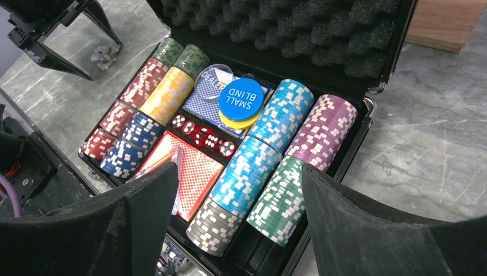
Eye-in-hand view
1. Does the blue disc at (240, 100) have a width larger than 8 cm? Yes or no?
No
